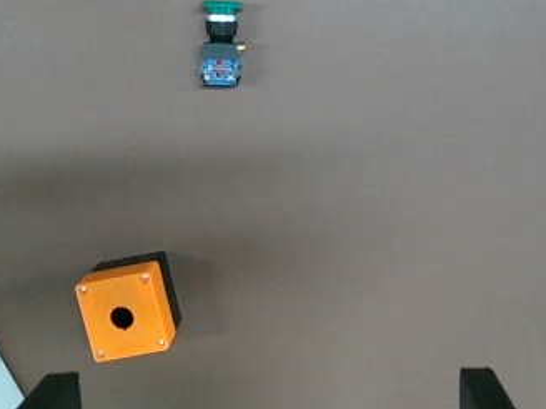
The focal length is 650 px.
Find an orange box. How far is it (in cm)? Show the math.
Location: (127, 295)
Edges: (117, 260), (140, 354)
Apparent size = sqrt((140 - 117)^2 + (354 - 260)^2) = 97 px
True size ≈ 9.2 cm
Distance from the camera = focal length * true size / apparent size = 650 * 9.2 / 97 = 61.6 cm
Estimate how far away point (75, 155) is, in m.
0.635
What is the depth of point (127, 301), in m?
0.592
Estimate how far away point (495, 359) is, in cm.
66.6
